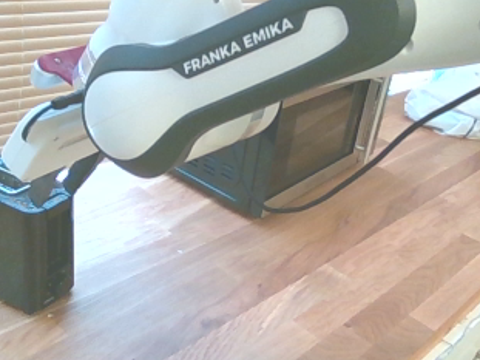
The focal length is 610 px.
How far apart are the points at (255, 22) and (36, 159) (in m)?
0.279
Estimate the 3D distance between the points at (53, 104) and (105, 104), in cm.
12.2
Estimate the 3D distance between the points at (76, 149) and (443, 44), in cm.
37.8
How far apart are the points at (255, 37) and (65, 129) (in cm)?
24.5
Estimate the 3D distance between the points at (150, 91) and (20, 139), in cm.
19.4
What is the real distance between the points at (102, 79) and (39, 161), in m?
0.166
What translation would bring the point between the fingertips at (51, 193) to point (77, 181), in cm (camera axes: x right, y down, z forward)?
2.8, -1.4, 0.8
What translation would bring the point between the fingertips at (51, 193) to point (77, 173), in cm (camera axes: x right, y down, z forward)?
2.9, -2.3, 0.3
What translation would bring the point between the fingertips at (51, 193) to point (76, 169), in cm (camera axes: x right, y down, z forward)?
2.8, -2.9, 0.2
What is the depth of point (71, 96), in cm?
55.2
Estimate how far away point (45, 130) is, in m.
0.543
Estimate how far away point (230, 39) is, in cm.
38.8
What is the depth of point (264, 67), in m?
0.383
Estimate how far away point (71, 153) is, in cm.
60.7
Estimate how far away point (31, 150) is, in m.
0.551
